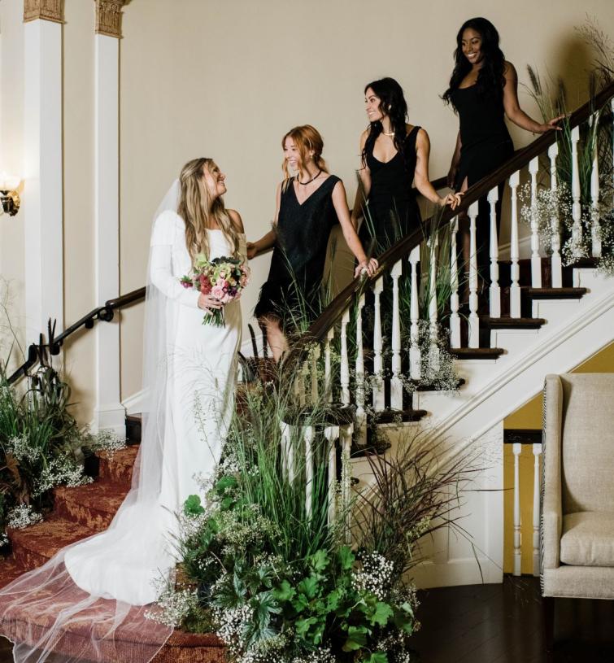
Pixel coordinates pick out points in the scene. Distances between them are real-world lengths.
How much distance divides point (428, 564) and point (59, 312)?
2.87 meters

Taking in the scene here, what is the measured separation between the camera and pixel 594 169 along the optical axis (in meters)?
4.59

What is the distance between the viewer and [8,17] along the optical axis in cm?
565

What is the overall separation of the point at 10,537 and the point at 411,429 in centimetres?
237

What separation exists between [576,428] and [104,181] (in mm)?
3488

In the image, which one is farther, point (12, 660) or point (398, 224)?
point (398, 224)

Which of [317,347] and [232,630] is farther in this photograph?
[317,347]

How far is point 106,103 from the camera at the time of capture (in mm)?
5715

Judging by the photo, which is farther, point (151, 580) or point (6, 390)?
point (6, 390)

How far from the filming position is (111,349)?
5750mm

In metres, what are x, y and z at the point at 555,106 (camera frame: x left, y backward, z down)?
(-1.93, -6.46, -1.75)

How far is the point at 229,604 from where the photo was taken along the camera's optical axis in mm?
3291

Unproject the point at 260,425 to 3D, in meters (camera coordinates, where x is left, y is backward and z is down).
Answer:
(0.20, -3.57, 0.40)

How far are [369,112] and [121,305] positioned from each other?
219cm

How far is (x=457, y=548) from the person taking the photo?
4.75 metres

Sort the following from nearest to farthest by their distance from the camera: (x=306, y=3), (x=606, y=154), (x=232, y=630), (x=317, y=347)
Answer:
1. (x=232, y=630)
2. (x=317, y=347)
3. (x=606, y=154)
4. (x=306, y=3)

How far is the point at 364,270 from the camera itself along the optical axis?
427 centimetres

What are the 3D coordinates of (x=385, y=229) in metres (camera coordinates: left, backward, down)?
(-0.47, -4.96, -0.61)

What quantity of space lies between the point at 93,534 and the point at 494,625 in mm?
2173

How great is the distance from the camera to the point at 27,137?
5.52m

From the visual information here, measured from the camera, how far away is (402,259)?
445cm

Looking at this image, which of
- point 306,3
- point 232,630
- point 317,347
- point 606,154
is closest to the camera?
point 232,630

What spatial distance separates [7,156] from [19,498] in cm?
233
